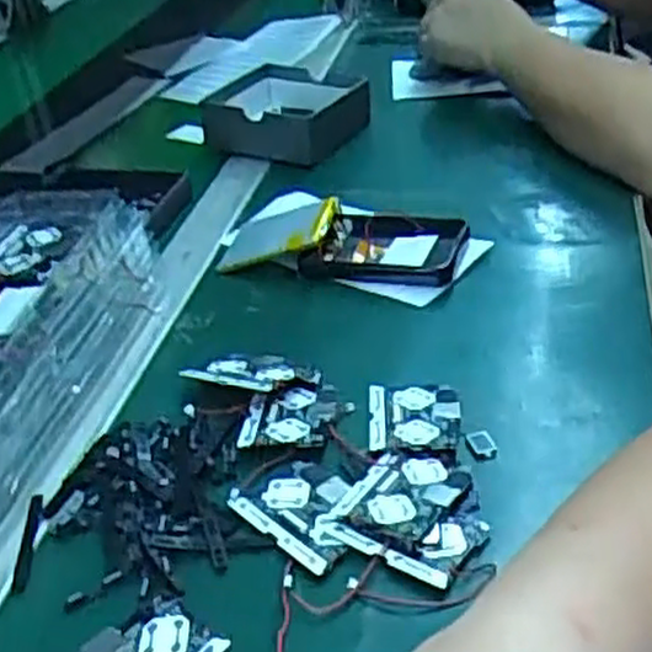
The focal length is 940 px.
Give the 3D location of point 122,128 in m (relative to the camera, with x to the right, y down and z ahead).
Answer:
(-0.225, -0.219, 1.056)

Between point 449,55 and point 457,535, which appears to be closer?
point 457,535

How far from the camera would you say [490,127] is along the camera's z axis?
0.841 metres

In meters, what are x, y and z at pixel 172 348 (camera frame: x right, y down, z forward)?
(-0.094, 0.014, 0.579)

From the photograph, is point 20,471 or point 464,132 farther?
point 464,132

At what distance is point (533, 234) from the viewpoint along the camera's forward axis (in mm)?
661

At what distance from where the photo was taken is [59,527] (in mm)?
447

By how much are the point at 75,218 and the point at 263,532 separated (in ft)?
0.896

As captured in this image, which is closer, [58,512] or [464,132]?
[58,512]

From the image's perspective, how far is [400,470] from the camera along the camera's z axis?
1.480ft

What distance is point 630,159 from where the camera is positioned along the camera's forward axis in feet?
2.289

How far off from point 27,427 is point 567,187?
447 mm

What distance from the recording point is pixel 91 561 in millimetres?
428

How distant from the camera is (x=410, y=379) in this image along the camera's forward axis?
52.1cm

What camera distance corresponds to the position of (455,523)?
0.423 meters

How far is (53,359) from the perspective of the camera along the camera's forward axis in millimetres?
502

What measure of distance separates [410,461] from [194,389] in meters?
0.133

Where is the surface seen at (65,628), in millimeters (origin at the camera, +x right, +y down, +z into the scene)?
(-110, 129, 402)

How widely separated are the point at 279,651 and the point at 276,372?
0.181m

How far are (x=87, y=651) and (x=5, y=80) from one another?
1.063m

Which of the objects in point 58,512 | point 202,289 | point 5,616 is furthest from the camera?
point 202,289

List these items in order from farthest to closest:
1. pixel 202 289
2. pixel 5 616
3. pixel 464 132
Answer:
pixel 464 132 > pixel 202 289 > pixel 5 616

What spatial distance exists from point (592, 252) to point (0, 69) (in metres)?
0.940
